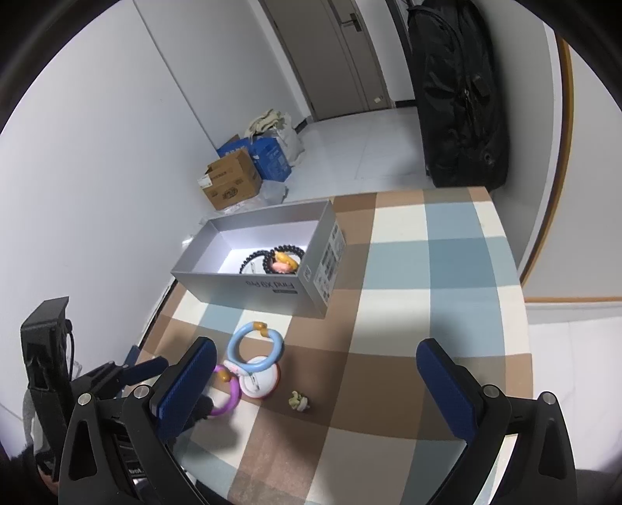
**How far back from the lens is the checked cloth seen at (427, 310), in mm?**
181 mm, roughly.

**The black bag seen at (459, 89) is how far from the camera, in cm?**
Around 24.4 cm.

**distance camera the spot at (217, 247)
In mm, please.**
The camera is 315 mm from the spot at (217, 247).

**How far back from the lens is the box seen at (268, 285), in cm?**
Approximately 19.2 cm.

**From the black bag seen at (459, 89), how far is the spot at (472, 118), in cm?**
I'd say 5.3 cm.

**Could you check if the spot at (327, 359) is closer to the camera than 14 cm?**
No

